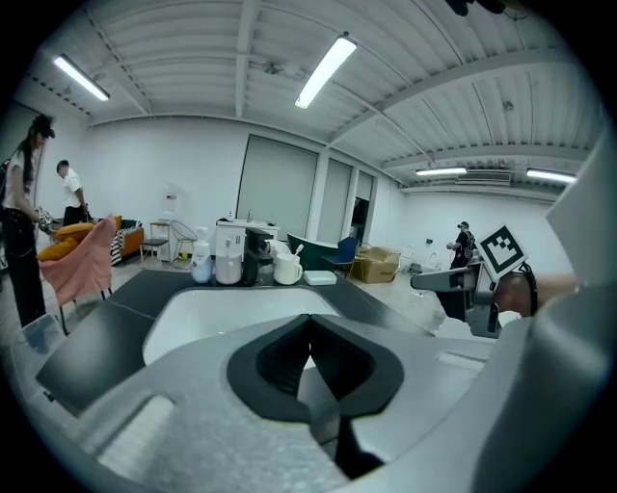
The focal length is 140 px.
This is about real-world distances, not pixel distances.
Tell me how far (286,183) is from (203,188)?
1639 mm

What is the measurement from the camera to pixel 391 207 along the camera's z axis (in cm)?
421.5

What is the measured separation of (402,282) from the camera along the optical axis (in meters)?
2.86

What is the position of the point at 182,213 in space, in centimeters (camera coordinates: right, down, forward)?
(-227.1, -58.3, 209.9)

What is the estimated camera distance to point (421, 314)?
5.386 feet

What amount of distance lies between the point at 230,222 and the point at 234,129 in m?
1.89

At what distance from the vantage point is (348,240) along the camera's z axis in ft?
8.15

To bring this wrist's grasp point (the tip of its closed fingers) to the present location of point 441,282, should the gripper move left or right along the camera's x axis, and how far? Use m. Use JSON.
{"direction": "right", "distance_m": 0.206}

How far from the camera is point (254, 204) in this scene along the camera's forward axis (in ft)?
9.08

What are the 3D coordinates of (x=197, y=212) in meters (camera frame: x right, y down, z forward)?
(-2.028, -0.605, 2.223)

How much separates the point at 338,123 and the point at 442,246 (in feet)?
13.59

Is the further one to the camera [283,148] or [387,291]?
[283,148]

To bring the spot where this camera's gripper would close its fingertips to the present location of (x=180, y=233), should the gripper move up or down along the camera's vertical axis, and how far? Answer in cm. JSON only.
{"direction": "up", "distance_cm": 27.2}

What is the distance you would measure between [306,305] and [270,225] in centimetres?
218.9

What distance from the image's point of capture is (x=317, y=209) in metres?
3.27

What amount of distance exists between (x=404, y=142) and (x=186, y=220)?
4488mm

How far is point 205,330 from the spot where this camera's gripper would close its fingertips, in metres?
0.27

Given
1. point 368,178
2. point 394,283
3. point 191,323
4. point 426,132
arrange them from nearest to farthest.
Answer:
1. point 191,323
2. point 426,132
3. point 394,283
4. point 368,178

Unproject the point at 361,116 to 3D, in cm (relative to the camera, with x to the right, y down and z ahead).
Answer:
(85.4, -214.7, 185.5)

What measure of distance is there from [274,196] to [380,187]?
10.035ft

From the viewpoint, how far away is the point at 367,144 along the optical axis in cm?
276.5

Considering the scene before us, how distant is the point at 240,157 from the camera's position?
235.9cm

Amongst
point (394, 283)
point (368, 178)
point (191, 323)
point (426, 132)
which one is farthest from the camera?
point (368, 178)

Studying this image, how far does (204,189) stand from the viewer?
7.239 feet

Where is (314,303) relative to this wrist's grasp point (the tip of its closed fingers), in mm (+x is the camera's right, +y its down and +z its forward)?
(8, 115, 293)

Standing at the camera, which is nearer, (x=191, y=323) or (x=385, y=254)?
(x=191, y=323)
